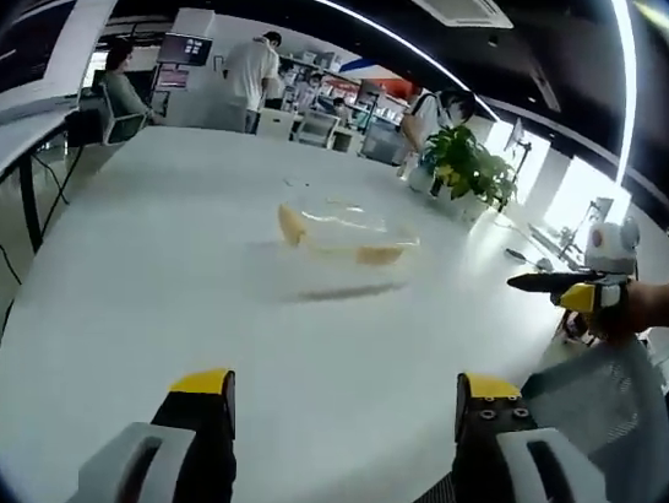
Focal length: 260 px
> Estimate the camera's range to point (257,95). Tell me briefly.
The image puts point (257,95) at a depth of 2.26 meters.
> Quick one: depth of point (412,450)? Tell me briefly.
The depth of point (412,450) is 0.16 meters.
> How far are point (257,95) and point (401,63) from each other? Tell me briefly.
The 3D distance between point (257,95) and point (401,63) comes to 3.99 meters.
